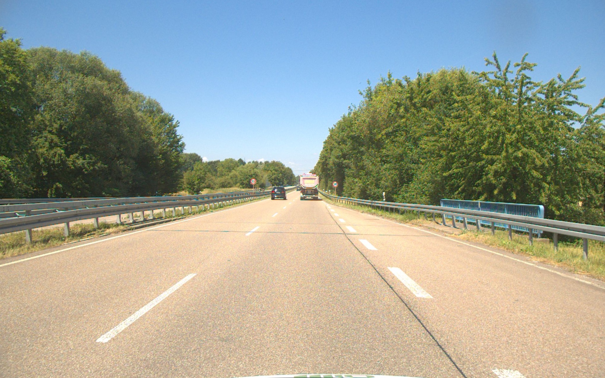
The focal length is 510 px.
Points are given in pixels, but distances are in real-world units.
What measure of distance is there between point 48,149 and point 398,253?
4335 cm

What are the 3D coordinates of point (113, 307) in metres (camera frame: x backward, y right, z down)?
(-6.55, -2.50, 1.49)

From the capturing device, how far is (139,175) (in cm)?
6467

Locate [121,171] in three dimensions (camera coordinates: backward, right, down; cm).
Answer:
(-6282, -2300, -170)

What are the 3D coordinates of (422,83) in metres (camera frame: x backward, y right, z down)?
(-37.84, 8.55, -7.23)

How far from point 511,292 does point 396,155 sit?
25.6 meters

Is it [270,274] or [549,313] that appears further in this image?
[270,274]

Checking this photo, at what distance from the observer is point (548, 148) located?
2540cm

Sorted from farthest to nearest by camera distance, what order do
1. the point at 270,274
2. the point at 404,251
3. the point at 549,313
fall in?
1. the point at 404,251
2. the point at 270,274
3. the point at 549,313

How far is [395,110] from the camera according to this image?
37869 millimetres

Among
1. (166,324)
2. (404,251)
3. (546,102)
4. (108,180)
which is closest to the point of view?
(166,324)

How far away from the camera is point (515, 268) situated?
1082 centimetres

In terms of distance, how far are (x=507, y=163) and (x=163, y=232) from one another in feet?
52.8

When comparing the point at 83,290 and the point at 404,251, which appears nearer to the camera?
the point at 83,290

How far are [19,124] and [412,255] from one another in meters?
38.1

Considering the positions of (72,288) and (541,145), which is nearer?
(72,288)

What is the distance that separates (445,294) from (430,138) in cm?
2172

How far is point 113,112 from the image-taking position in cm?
5532

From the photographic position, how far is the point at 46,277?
8705 mm

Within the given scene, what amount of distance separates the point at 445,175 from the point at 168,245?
17.4 metres

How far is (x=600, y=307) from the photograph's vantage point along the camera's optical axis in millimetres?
7201

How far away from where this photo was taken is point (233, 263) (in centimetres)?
1053

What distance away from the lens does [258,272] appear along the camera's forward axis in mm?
9585
